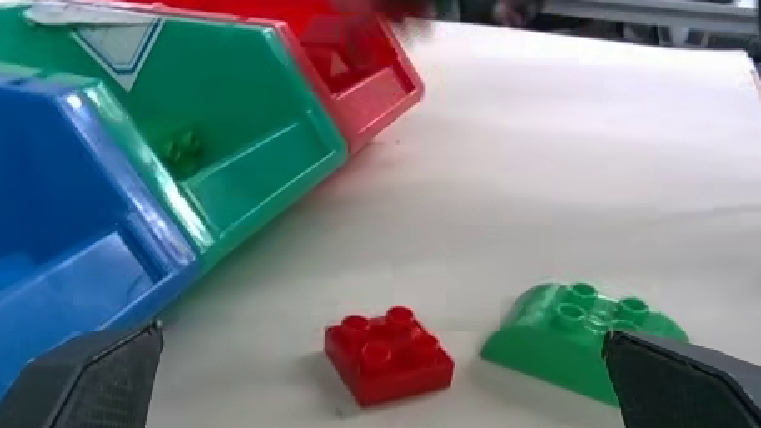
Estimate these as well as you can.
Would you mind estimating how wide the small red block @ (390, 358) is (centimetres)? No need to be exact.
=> 4 cm
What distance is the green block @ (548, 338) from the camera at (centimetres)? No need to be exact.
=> 23 cm
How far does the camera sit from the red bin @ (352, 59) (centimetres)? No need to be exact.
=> 34 cm
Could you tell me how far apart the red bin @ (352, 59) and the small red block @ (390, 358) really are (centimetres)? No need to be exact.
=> 19 cm
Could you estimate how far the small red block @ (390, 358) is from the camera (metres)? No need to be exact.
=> 0.23 m
